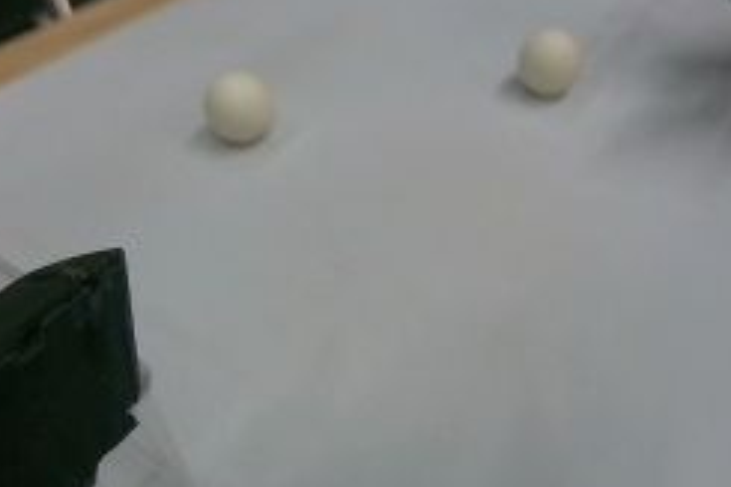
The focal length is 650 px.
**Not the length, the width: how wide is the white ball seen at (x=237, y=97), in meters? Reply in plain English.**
To fit around the white ball seen at (x=237, y=97), the fingers should spread 0.039 meters.

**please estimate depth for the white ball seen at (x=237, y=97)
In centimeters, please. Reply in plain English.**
Relative to the camera, the white ball seen at (x=237, y=97) sits at a depth of 36.6 centimeters.

